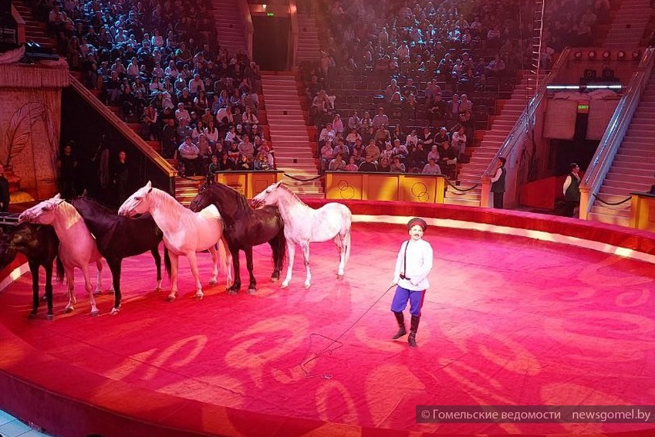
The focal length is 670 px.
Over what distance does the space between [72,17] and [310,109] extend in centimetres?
853

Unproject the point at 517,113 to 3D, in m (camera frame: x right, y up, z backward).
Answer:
(6.55, 3.64, -23.10)

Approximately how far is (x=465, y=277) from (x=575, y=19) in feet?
58.2

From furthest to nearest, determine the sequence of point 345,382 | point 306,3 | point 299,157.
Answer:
1. point 306,3
2. point 299,157
3. point 345,382

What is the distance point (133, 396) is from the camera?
223 inches

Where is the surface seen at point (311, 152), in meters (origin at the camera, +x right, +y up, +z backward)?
(-0.56, 2.27, -23.05)

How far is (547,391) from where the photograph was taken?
282 inches

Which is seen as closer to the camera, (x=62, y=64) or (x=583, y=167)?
(x=62, y=64)

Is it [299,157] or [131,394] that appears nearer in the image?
[131,394]

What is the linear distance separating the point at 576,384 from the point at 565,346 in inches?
46.3

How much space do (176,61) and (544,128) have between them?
41.9ft

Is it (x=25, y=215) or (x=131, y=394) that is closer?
(x=131, y=394)

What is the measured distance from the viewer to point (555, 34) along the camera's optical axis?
25050mm

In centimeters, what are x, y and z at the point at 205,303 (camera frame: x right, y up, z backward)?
(-182, -126, -998)

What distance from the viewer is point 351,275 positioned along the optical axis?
38.4ft

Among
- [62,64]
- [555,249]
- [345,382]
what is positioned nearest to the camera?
[345,382]

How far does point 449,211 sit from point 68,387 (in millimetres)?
11936

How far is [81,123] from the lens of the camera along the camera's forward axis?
18617 millimetres

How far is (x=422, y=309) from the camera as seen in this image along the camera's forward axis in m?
9.90

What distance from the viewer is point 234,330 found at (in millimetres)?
8799

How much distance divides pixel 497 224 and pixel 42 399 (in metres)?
12.0

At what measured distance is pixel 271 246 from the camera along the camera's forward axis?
11.1 meters

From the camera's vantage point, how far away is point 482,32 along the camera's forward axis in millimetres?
25273
